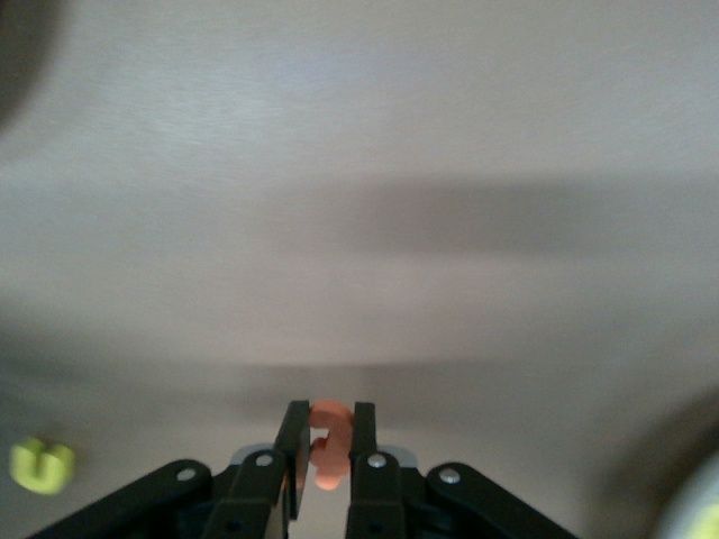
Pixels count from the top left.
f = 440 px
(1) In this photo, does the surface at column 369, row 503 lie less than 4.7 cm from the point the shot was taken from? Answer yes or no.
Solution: No
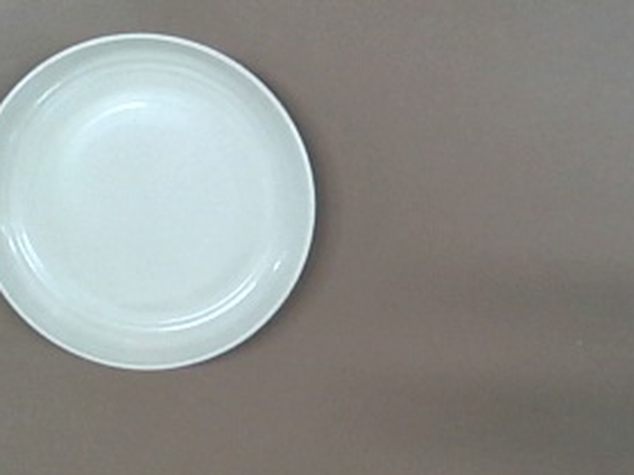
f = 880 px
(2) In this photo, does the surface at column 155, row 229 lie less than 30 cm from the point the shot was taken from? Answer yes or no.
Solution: No
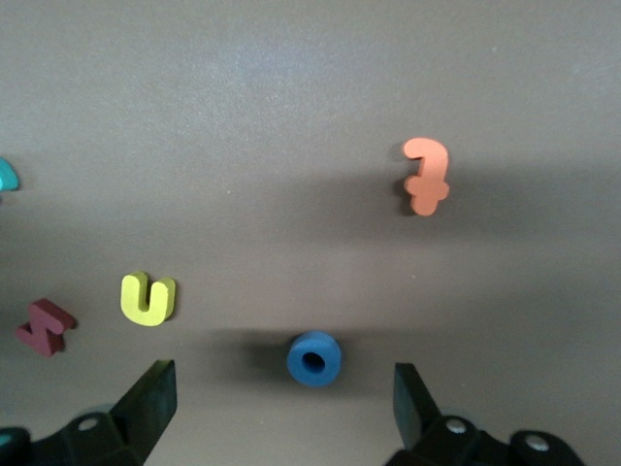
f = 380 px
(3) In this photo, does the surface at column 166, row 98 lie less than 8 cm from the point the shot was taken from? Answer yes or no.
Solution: No
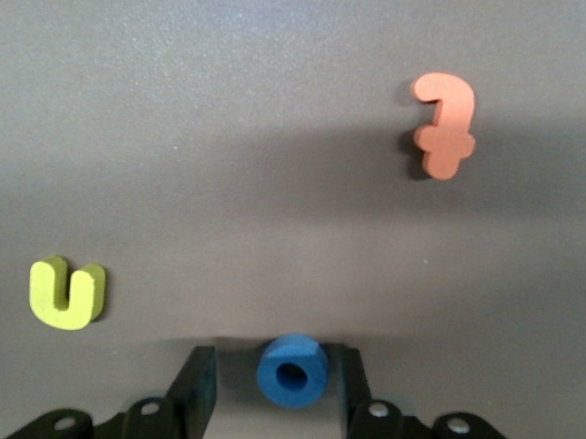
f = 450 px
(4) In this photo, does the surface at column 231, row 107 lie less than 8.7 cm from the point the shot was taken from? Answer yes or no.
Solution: No
